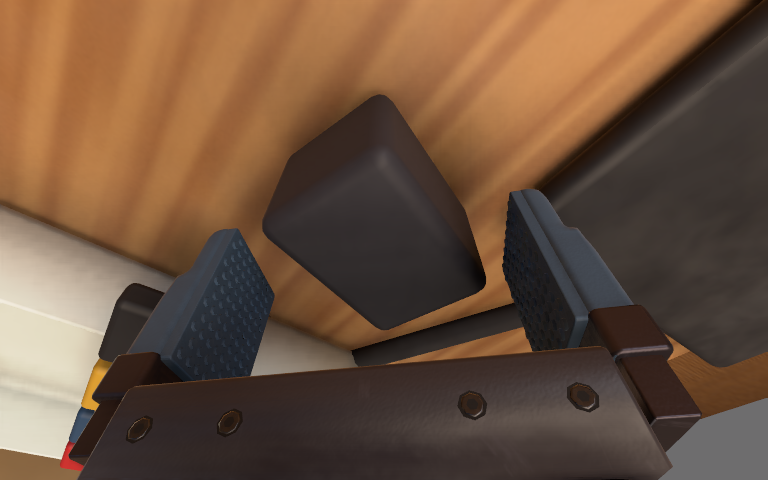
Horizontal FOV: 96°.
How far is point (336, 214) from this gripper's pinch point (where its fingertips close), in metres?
0.03

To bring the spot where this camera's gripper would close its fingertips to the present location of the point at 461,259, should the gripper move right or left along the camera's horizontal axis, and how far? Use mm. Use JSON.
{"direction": "right", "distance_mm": 29}

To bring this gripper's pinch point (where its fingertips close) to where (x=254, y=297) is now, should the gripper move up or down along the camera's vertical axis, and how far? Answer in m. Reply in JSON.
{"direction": "down", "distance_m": 0.018}

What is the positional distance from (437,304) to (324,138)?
0.248 ft

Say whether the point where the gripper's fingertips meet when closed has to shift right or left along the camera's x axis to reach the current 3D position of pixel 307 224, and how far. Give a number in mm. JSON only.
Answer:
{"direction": "left", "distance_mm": 21}

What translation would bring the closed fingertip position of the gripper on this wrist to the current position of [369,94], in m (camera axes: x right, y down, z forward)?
(-0.003, -0.059, 0.000)

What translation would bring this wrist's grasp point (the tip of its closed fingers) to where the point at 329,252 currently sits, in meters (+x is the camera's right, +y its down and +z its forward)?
(-0.015, 0.001, -0.017)

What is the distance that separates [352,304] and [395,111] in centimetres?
7.3

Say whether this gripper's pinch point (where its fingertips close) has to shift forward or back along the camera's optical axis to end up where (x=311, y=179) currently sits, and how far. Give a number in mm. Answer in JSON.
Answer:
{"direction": "back", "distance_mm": 25}

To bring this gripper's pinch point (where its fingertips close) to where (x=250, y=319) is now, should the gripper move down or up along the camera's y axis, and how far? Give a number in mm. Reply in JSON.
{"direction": "down", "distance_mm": 25}

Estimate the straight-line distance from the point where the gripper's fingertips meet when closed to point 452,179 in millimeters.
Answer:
52

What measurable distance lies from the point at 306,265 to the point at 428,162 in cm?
6.0

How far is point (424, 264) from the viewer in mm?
118

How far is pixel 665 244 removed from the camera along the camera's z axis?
0.529 feet

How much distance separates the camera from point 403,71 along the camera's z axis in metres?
0.13

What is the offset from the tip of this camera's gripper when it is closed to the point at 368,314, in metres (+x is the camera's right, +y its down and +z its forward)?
(-0.004, 0.026, 0.004)

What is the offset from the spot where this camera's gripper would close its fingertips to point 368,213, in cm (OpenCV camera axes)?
(-0.2, -1.2, -2.8)

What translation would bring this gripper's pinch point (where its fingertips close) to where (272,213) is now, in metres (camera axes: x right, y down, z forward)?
(-0.033, -0.012, -0.023)

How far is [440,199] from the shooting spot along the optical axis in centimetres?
12.0

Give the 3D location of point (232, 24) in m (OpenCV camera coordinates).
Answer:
(-0.051, -0.073, 0.116)
